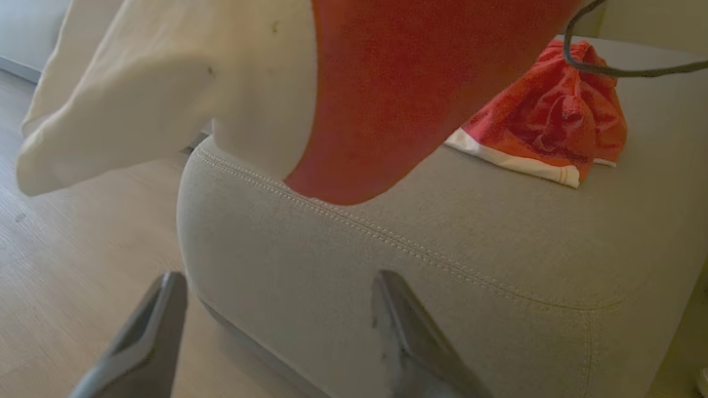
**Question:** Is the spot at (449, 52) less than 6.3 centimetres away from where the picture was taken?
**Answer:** No.

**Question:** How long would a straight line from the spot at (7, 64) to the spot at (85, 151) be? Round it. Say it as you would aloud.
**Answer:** Two hundred thirty-eight centimetres.

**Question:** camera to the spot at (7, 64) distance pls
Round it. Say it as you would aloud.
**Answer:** One hundred ninety-five centimetres.

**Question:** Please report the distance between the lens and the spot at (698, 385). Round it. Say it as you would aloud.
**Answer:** Seventy-five centimetres.

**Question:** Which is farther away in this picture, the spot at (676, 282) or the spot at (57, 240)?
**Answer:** The spot at (57, 240).

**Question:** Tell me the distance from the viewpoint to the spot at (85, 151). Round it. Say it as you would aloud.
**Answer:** Fourteen centimetres.

